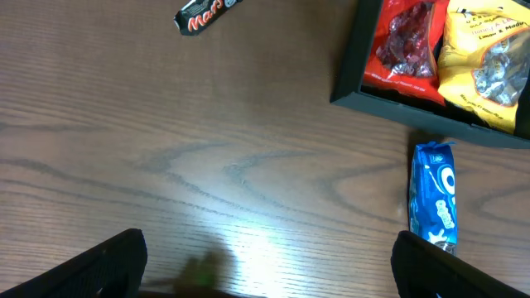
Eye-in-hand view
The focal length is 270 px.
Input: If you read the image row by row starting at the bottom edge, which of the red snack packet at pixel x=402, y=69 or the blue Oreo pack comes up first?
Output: The blue Oreo pack.
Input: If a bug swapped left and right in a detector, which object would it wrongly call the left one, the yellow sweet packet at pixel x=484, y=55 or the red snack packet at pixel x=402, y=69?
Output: The yellow sweet packet.
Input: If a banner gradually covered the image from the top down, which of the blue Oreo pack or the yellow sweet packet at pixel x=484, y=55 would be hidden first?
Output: The yellow sweet packet.
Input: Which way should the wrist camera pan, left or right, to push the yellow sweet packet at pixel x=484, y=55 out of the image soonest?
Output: Left.
